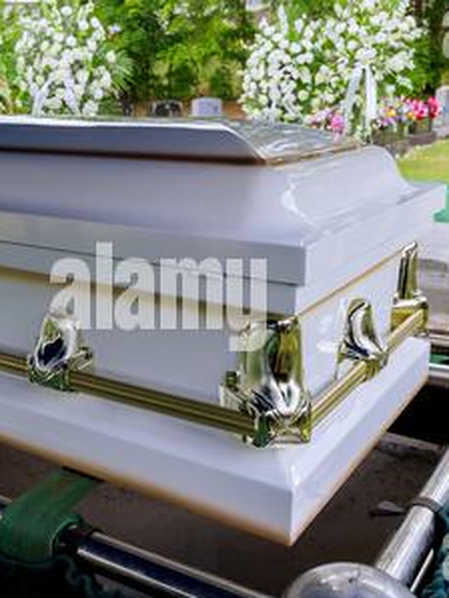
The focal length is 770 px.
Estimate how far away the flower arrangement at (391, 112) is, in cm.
527.3
